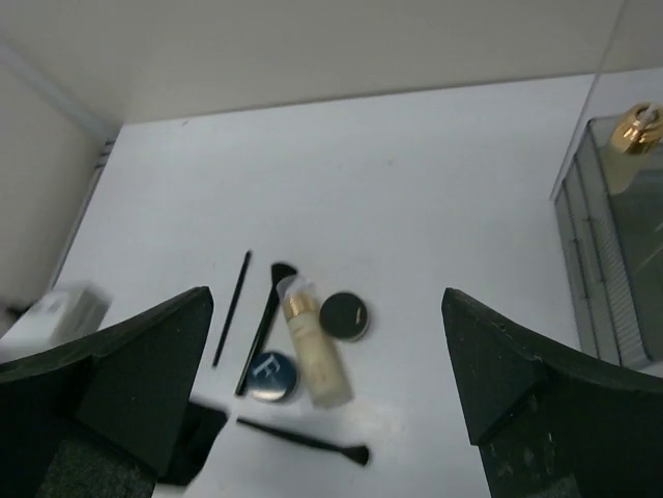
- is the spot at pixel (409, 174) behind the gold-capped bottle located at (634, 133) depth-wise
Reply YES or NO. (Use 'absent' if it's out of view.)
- YES
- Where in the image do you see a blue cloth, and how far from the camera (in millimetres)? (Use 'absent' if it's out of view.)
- absent
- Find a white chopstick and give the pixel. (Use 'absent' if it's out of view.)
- absent
